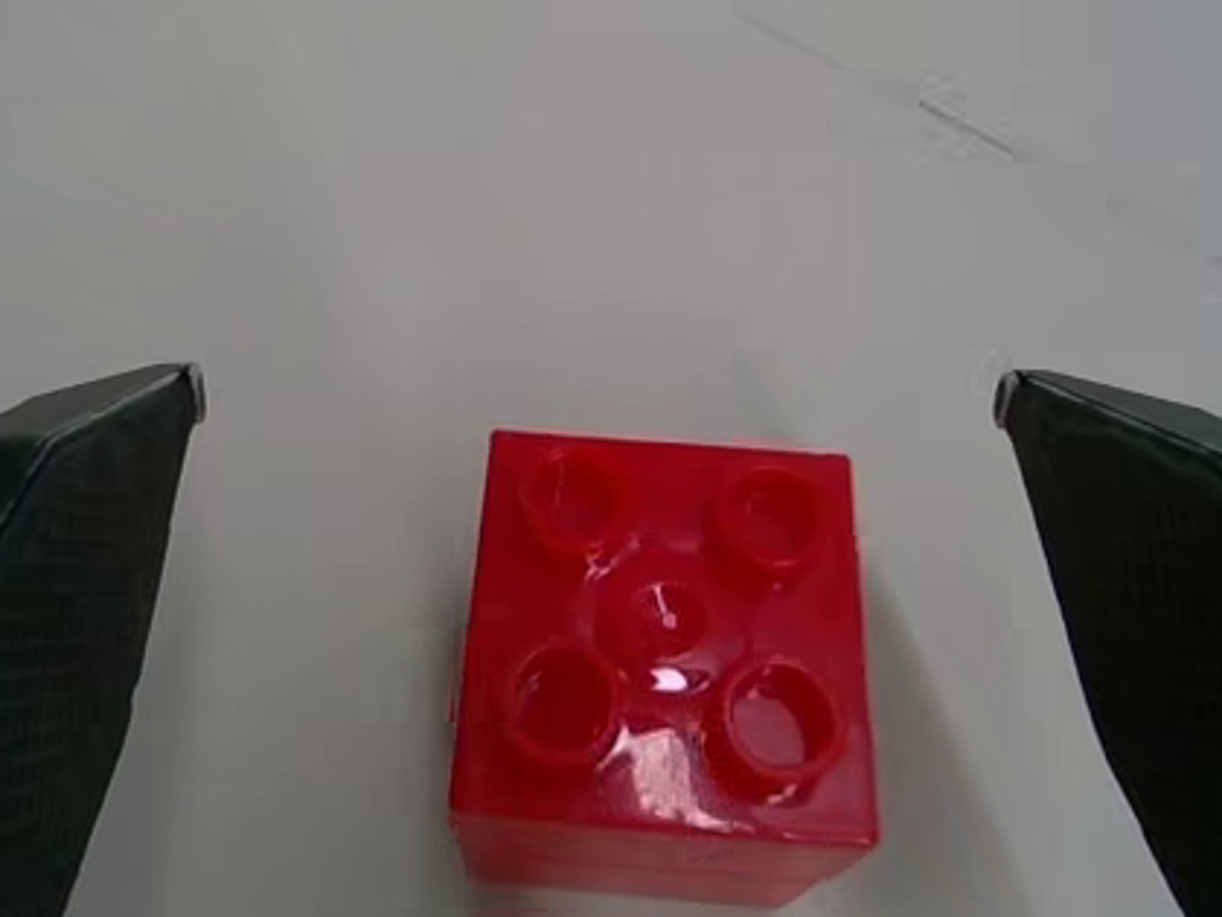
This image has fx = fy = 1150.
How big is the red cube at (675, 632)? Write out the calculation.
True size ≈ 4.0 cm
Edge pixels: (657, 897), (688, 444)
Apparent size = √((688 − 657)² + (897 − 444)²) = 454 px
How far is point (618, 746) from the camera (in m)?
0.09
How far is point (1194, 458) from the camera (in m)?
0.07
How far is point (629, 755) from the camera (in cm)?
8.5
